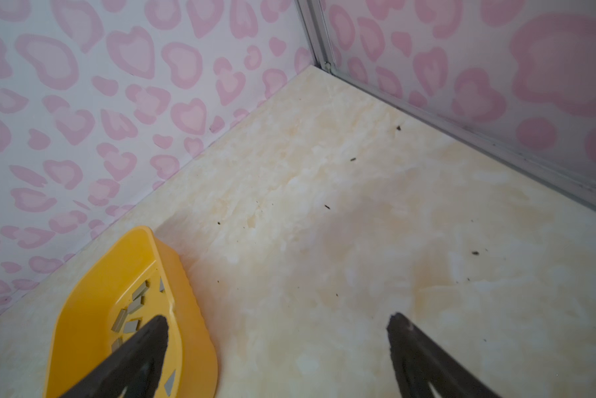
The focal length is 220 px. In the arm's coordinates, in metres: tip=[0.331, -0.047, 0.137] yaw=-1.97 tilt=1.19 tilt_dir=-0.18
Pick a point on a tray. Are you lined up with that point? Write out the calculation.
Tray: pixel (98, 310)
Where the gripper would land, going straight down: (348, 355)
Error right in the picture ≈ -0.340 m
Error up in the picture ≈ 0.065 m
Picture right, in the arm's axes = (cos(yaw), sin(yaw)) = (cos(-1.97), sin(-1.97)) = (-0.389, -0.921)
Picture up, in the arm's axes = (-sin(yaw), cos(yaw)) = (0.921, -0.389)
Move = error right · picture right + error up · picture up = -0.340 · (-0.389, -0.921) + 0.065 · (0.921, -0.389) = (0.192, 0.288) m
Target = tip + move = (0.331, -0.047) + (0.192, 0.288) = (0.523, 0.241) m
Length of the move = √(0.192² + 0.288²) = 0.346 m
Lined up (within 0.02 m)? 0.346 ≥ 0.02, so no
